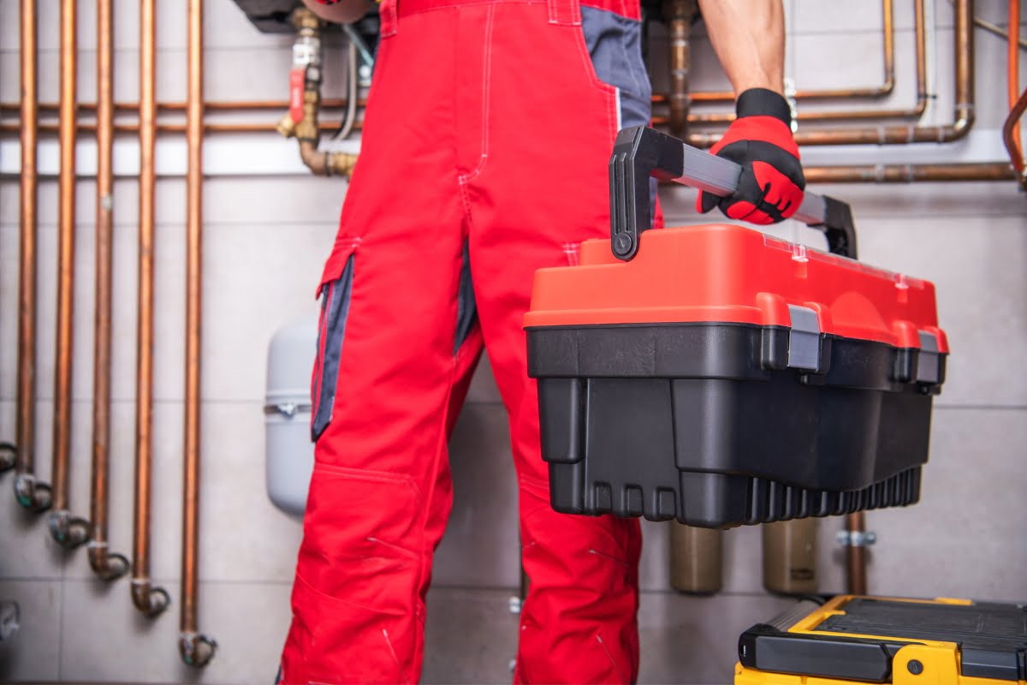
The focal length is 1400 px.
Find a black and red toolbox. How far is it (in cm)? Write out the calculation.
Location: (727, 361)
Endpoints: (527, 315), (930, 411)
Span in the image = sqrt((930 - 527)^2 + (411 - 315)^2) = 414 px
Actual span ≈ 36.9 cm
Depth = focal length * actual span / span in the image = 1400 * 36.9 / 414 = 124.8 cm
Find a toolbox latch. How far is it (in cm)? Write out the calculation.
Location: (804, 339)
Endpoints: (802, 307), (805, 370)
Span in the image = sqrt((805 - 802)^2 + (370 - 307)^2) = 63 px
Actual span ≈ 5.6 cm
Depth = focal length * actual span / span in the image = 1400 * 5.6 / 63 = 124.4 cm
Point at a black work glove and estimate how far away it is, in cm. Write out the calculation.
Location: (760, 161)
Endpoints: (756, 223), (764, 88)
Span in the image = sqrt((764 - 756)^2 + (223 - 88)^2) = 135 px
Actual span ≈ 13.6 cm
Depth = focal length * actual span / span in the image = 1400 * 13.6 / 135 = 141.0 cm
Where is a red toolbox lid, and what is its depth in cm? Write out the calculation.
Location: (733, 286)
Endpoints: (536, 276), (934, 298)
Span in the image = sqrt((934 - 536)^2 + (298 - 276)^2) = 399 px
Actual span ≈ 35.2 cm
Depth = focal length * actual span / span in the image = 1400 * 35.2 / 399 = 123.5 cm
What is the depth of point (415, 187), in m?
1.577
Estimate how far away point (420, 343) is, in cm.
157.7
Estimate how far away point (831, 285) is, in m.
1.322
